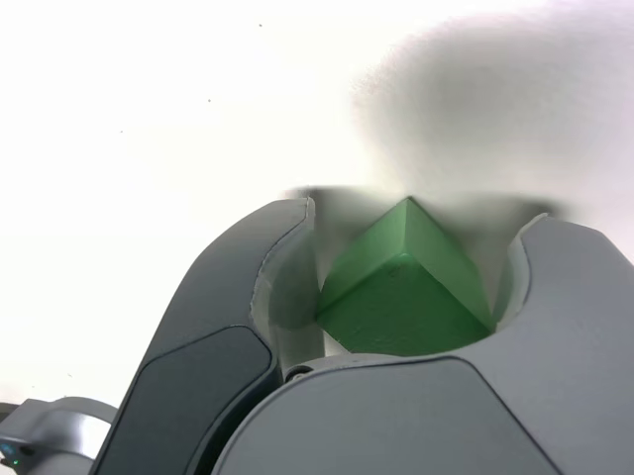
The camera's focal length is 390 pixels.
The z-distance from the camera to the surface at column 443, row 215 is 6 inches.
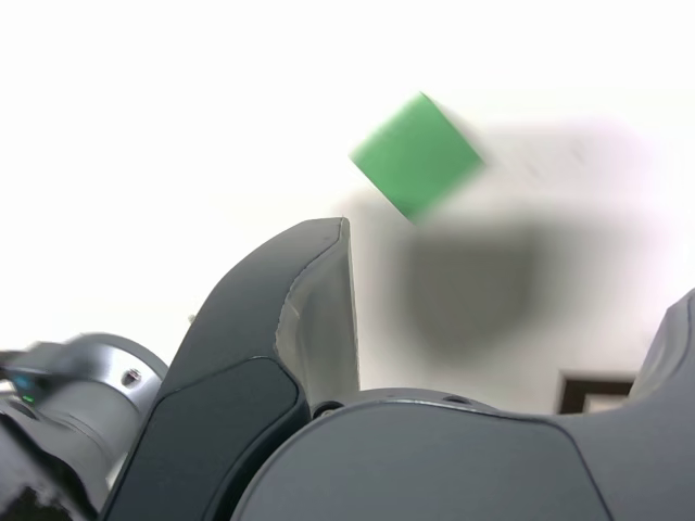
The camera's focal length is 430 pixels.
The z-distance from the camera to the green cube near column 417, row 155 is 7 inches.
